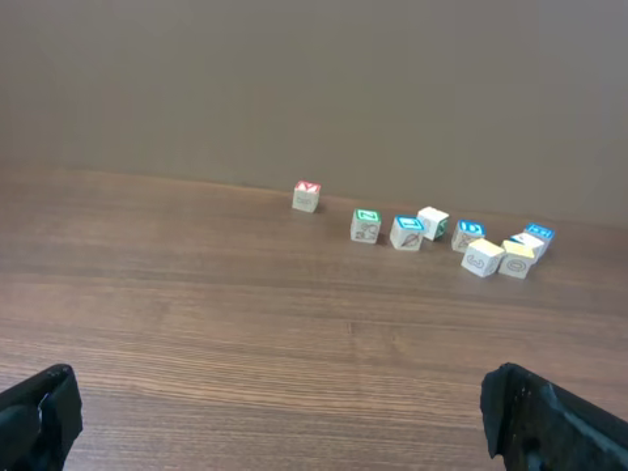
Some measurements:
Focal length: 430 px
Q: Is the surface at [312, 20] in excess of 230 mm from the lens?
(a) No
(b) Yes
A: (b) Yes
Q: Please tell me the depth of the surface at [223, 416] as seen from the camera.
(a) 1060 mm
(b) 280 mm
(c) 2063 mm
(d) 545 mm
A: (b) 280 mm
Q: How far does the surface at [119, 20] lie from the point of view of this shot?
(a) 308 mm
(b) 511 mm
A: (b) 511 mm
Q: Check: the surface at [455, 380] nearer than 100 mm to camera?
(a) Yes
(b) No
A: (b) No
